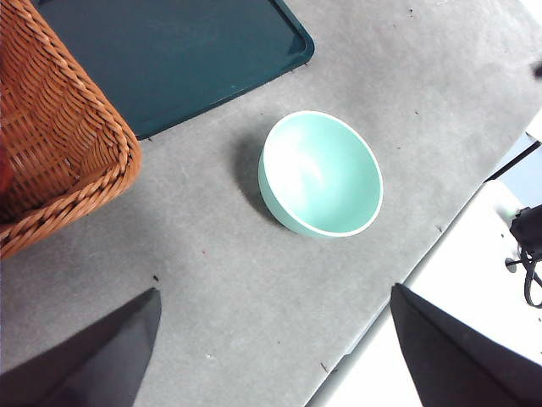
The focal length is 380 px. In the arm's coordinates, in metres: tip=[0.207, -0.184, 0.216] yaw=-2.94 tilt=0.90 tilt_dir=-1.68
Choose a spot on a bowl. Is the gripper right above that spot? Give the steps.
Bowl: pixel (321, 174)
Spot straight below the gripper: (183, 359)
Offset right in the image ≈ 0.122 m
Offset up in the image ≈ 0.183 m
Image right, in the arm's axes = (cos(yaw), sin(yaw)) = (cos(-2.94), sin(-2.94)) = (-0.980, -0.200)
Image up, in the arm's axes = (-sin(yaw), cos(yaw)) = (0.200, -0.980)
Move = offset right · image right + offset up · image up = 0.122 · (-0.980, -0.200) + 0.183 · (0.200, -0.980) = (-0.083, -0.204) m
Goal = tip + move = (0.207, -0.184) + (-0.083, -0.204) = (0.124, -0.388) m
Distance to move = √((-0.083)² + (-0.204)²) = 0.220 m
Lined up (within 0.02 m)? 0.220 ≥ 0.02, so no
